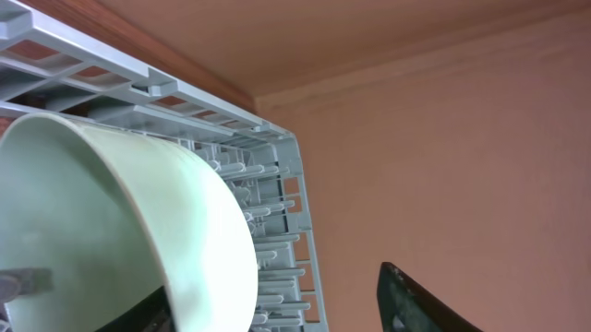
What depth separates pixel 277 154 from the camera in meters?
0.52

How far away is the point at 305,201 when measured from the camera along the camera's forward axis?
0.52 meters

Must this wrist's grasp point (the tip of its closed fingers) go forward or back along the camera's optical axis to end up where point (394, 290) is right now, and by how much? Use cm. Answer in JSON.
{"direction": "back", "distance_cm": 1.8}

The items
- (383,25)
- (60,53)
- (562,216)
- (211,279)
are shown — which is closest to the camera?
(211,279)

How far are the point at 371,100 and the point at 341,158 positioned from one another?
0.12 m

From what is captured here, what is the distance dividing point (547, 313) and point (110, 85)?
0.65 metres

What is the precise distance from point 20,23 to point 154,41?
258 millimetres

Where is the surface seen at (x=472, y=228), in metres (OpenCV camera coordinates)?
(0.303, 0.106, 0.500)

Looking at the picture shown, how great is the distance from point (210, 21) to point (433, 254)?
1.632 feet

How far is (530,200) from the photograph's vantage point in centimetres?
48.1

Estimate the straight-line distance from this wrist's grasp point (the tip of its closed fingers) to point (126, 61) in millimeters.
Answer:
160

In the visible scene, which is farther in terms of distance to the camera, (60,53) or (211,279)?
(60,53)

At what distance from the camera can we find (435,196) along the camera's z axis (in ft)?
1.70

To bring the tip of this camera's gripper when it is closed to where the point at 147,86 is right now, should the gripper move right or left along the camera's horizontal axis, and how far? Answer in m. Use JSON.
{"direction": "left", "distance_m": 0.105}

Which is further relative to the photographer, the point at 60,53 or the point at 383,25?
the point at 383,25

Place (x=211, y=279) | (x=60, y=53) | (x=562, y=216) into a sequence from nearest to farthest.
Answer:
1. (x=211, y=279)
2. (x=60, y=53)
3. (x=562, y=216)

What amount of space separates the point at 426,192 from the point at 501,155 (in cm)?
13.4

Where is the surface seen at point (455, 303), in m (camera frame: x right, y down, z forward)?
(0.274, 0.233, 0.498)

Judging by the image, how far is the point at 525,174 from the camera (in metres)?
0.48

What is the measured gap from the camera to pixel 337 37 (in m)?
0.45

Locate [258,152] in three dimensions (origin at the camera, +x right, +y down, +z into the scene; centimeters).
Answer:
(-5.9, -2.2, 51.3)

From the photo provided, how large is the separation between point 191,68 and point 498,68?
0.50 meters

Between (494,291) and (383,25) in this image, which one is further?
(494,291)

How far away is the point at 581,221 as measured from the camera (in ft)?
1.52

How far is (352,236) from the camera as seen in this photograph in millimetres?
552

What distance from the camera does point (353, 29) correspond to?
0.43m

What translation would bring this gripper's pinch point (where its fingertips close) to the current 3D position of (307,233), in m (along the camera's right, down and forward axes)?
(0.027, 0.082, 0.418)
